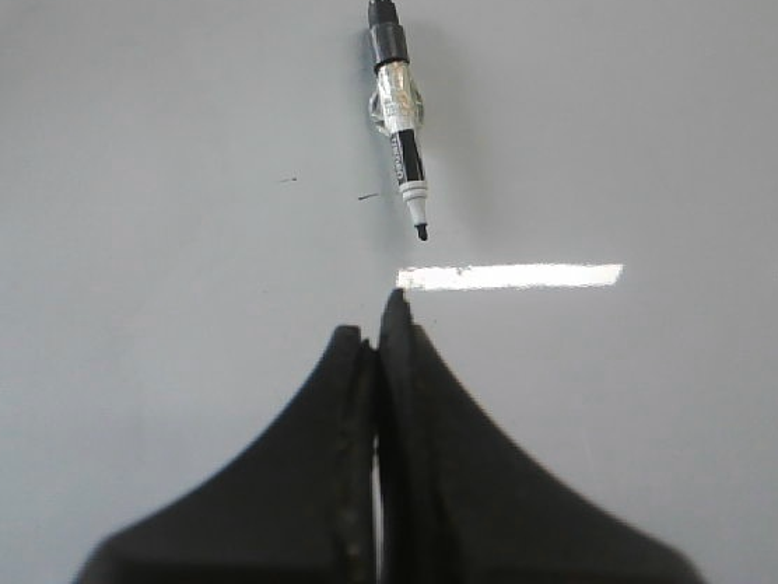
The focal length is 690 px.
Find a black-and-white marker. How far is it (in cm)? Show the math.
Location: (402, 137)
Edges: (369, 2), (427, 235)
Size in pixels = sqrt((427 - 369)**2 + (235 - 2)**2) = 240 px
Real size ~ 13.1 cm
Depth = focal length * real size / size in pixels = 690 * 13.1 / 240 = 37.7 cm
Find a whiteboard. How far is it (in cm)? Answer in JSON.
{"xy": [116, 122], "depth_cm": 37.9}
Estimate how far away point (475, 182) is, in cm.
37.9
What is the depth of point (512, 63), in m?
0.39
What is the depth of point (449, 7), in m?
0.40
